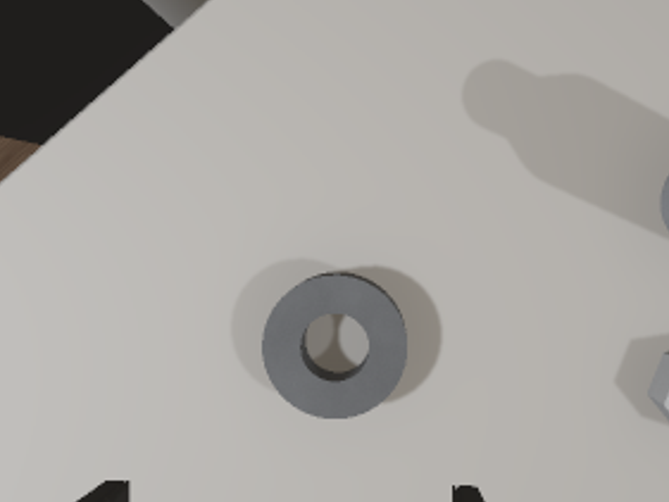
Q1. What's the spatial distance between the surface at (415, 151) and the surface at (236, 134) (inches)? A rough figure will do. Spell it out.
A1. three inches

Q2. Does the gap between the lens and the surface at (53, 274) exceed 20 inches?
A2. no

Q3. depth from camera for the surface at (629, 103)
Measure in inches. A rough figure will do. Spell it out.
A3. twelve inches

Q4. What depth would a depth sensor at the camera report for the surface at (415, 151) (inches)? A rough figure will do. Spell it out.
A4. twelve inches

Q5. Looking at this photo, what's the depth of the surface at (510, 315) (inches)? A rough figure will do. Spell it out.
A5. twelve inches

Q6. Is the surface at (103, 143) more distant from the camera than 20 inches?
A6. no

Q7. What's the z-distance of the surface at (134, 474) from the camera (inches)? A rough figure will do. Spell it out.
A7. thirteen inches

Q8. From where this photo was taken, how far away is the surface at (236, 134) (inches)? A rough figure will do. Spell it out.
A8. thirteen inches

